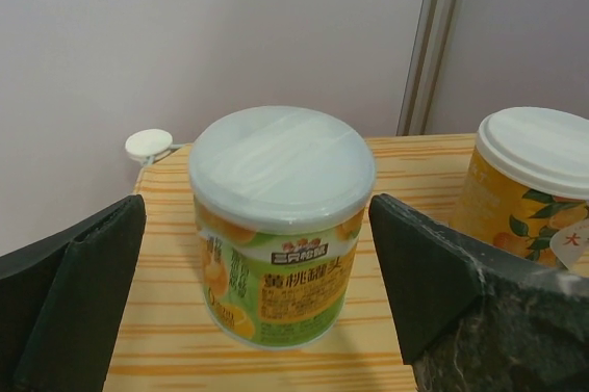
the small can located at (282, 175) - width:
6.6cm
estimated depth of the small can located at (282, 175):
15.2cm
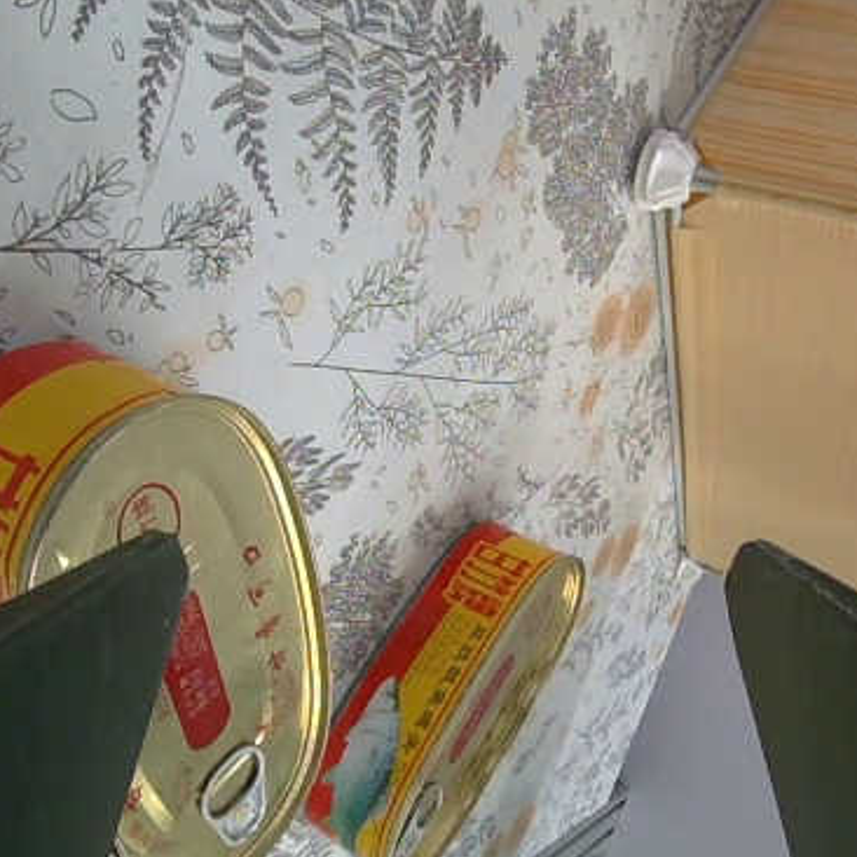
estimated depth of the small can located at (427, 724):
33.2cm
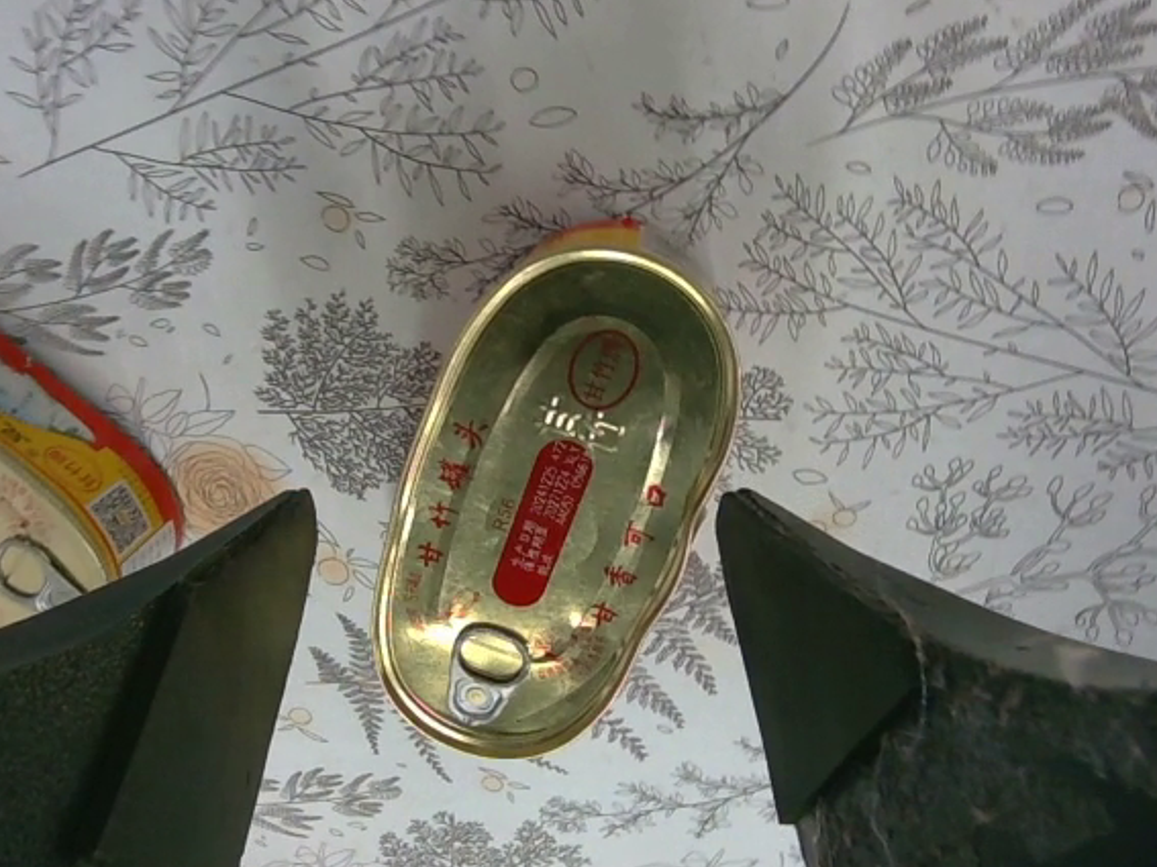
estimated depth of the fern-print cloth located at (231, 156):
21.3cm
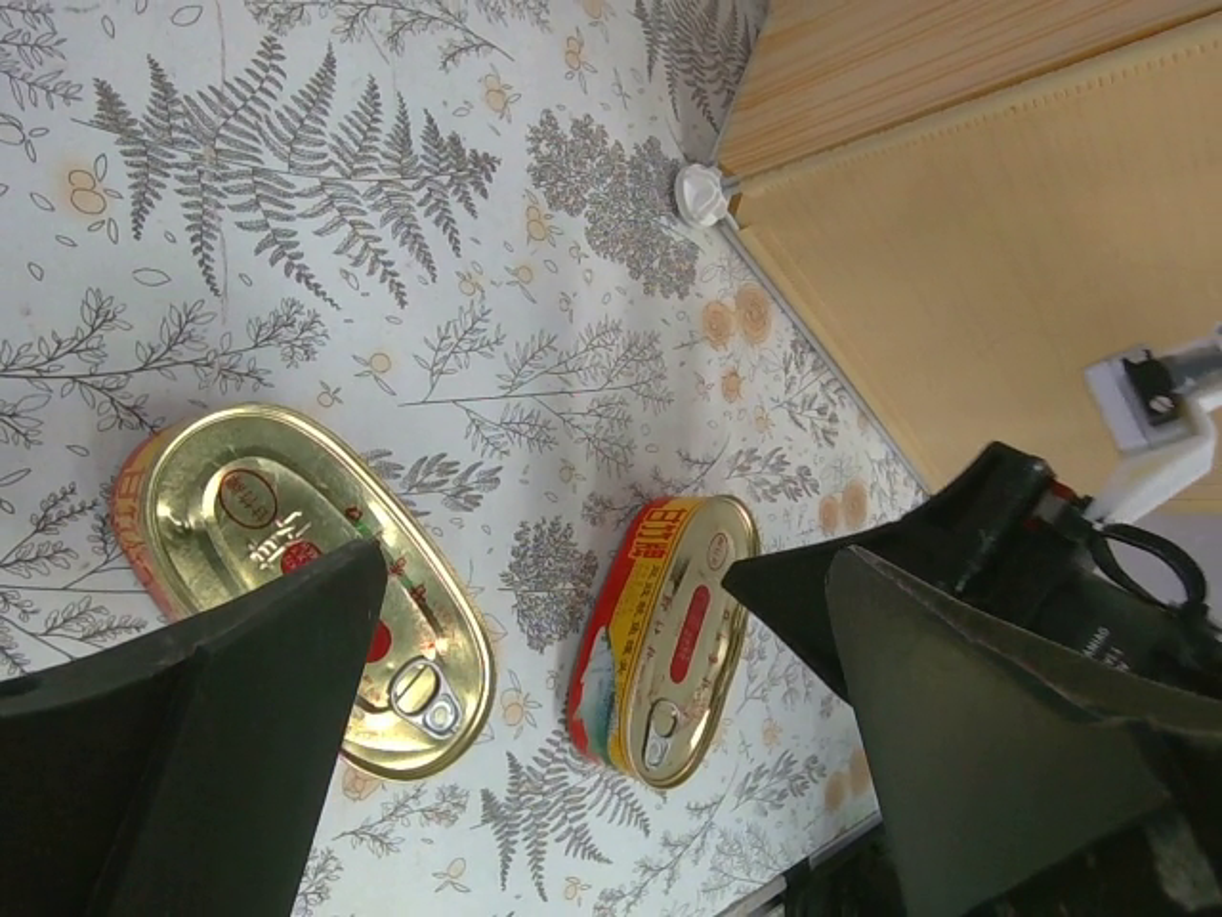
estimated depth of the fern-print cloth located at (384, 218):
29.7cm
